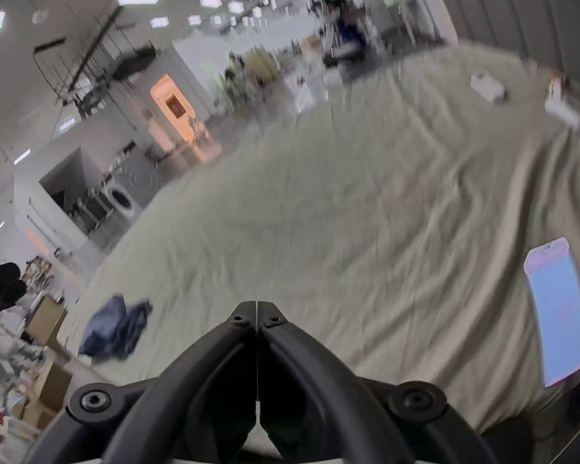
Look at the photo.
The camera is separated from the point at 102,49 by 400.3 cm.
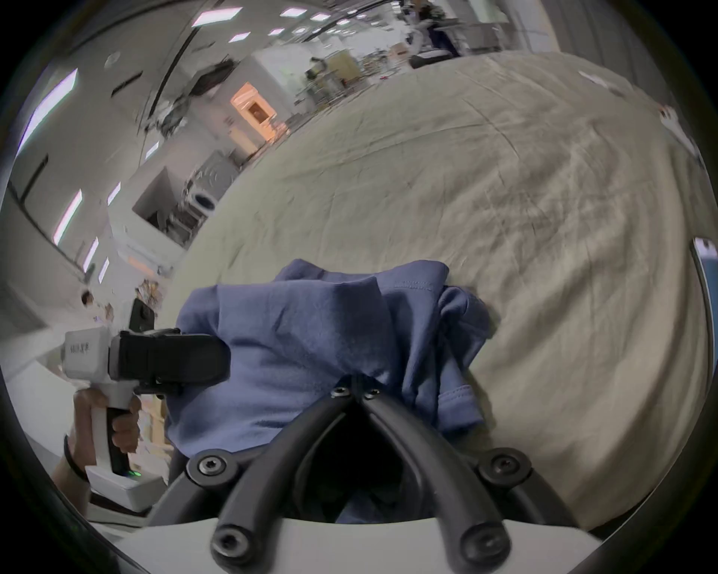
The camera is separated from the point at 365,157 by 24.6 cm.
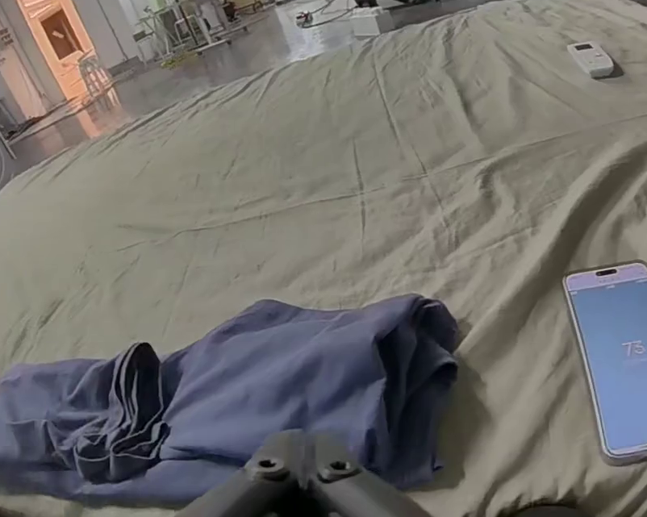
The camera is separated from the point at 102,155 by 106.1 cm.
